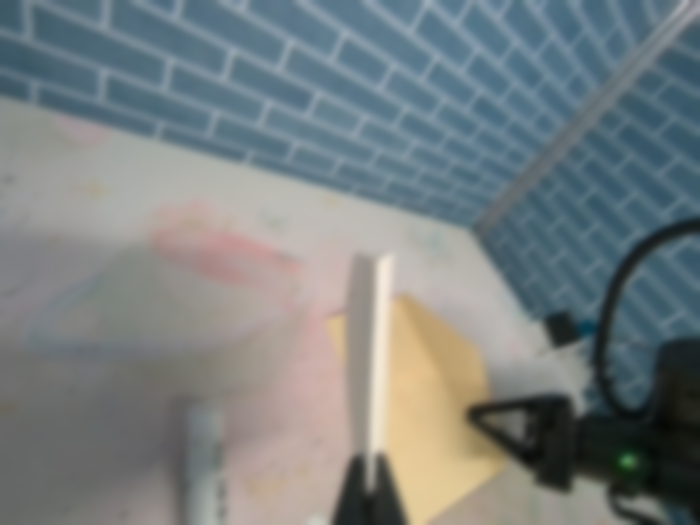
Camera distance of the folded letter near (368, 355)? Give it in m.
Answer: 0.083
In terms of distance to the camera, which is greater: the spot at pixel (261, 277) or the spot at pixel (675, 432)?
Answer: spot at pixel (261, 277)
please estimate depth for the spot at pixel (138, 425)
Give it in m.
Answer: 0.243
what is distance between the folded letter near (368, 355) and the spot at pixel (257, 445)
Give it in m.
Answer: 0.241
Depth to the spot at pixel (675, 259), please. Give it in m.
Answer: 0.581
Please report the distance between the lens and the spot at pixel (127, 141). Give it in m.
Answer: 0.427
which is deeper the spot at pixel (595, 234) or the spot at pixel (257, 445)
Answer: spot at pixel (595, 234)
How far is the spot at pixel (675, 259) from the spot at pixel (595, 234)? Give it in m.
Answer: 0.140
